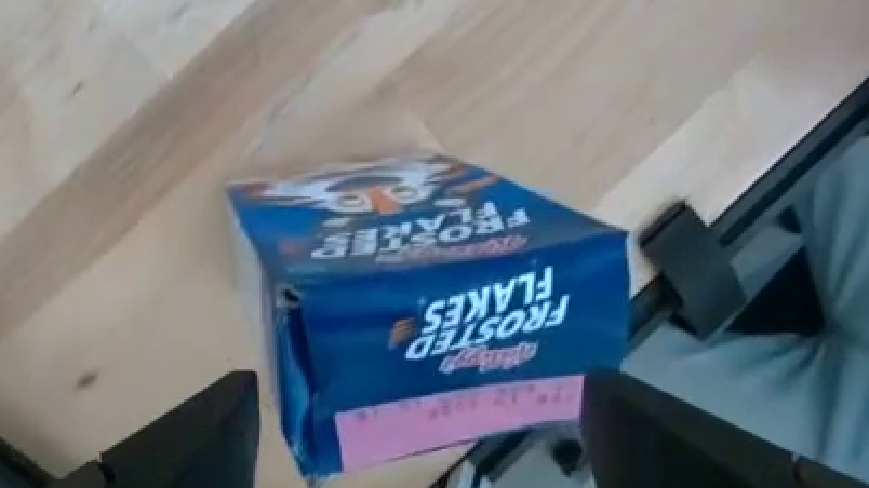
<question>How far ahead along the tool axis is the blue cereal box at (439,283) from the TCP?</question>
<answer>Estimated 0.021 m.</answer>
